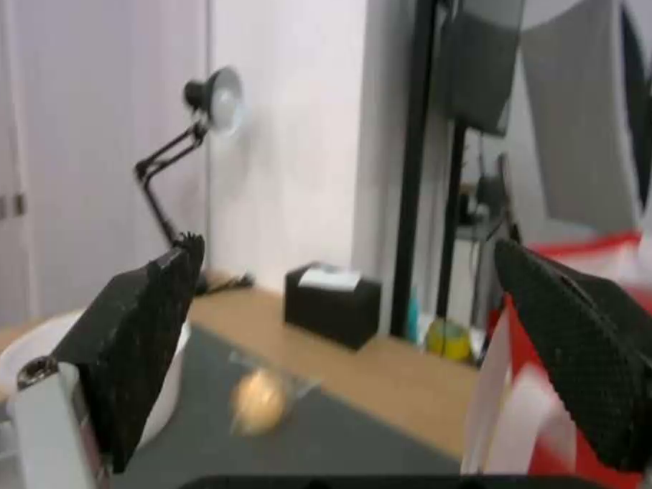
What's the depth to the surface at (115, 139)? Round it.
approx. 47 inches
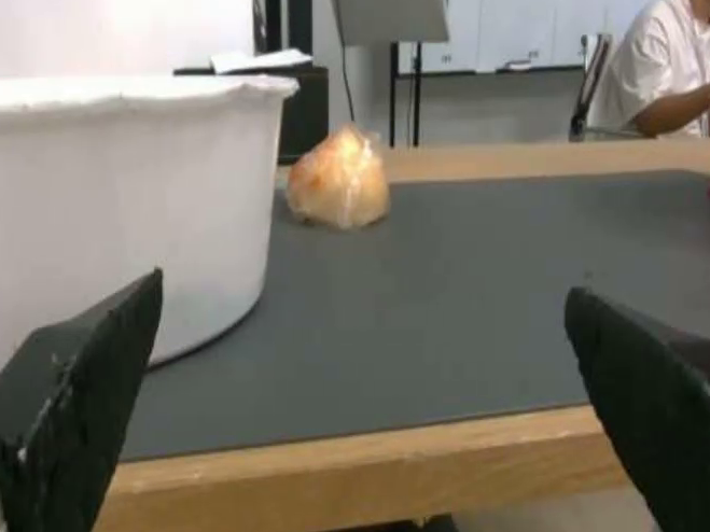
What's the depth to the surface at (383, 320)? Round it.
approx. 12 inches
